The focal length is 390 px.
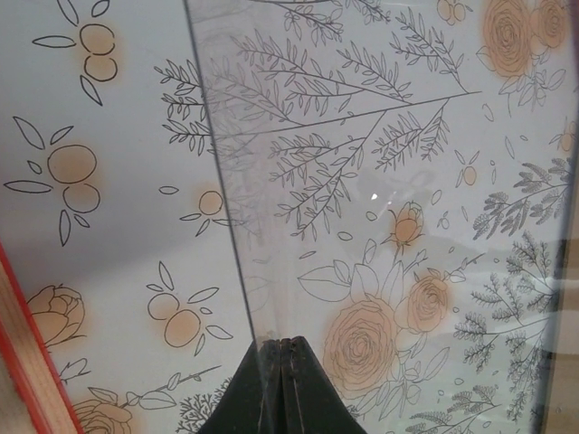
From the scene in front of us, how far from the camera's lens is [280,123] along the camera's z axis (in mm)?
141

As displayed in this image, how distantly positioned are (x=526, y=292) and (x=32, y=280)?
0.23m

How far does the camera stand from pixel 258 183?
13.8 centimetres

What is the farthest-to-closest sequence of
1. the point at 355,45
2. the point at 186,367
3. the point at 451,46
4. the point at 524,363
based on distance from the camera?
the point at 524,363 → the point at 451,46 → the point at 355,45 → the point at 186,367

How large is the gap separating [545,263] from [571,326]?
0.04m

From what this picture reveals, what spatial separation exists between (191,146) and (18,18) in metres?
0.06

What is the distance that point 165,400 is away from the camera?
12.5cm

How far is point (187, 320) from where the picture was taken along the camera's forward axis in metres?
0.13

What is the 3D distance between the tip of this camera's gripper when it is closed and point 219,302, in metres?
0.04

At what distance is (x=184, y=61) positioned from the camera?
12.3cm

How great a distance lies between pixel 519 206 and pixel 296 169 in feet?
0.46

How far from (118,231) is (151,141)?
29 mm

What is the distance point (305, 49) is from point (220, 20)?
33 mm

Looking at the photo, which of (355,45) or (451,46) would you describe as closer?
(355,45)

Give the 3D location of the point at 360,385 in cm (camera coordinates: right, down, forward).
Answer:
(3.0, 7.1, 16.6)

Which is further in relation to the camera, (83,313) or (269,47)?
(269,47)

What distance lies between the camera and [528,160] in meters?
0.22

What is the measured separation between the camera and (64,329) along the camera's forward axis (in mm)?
109

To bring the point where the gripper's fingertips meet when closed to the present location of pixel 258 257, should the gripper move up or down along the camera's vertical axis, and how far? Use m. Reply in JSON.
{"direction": "up", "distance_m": 0.020}

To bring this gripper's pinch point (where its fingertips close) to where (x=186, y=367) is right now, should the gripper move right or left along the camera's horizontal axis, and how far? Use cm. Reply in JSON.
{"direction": "left", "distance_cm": 3.2}

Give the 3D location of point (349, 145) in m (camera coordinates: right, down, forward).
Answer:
(0.024, -0.029, 0.157)

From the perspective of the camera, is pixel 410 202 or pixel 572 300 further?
pixel 572 300

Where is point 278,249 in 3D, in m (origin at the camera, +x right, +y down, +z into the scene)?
(-0.004, 0.012, 0.143)

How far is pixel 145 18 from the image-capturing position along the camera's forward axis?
0.380 feet

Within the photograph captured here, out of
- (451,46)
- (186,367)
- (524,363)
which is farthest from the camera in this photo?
(524,363)

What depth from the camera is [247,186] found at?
136 millimetres

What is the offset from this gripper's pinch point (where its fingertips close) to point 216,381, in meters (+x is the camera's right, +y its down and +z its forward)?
(-0.023, 0.022, 0.038)
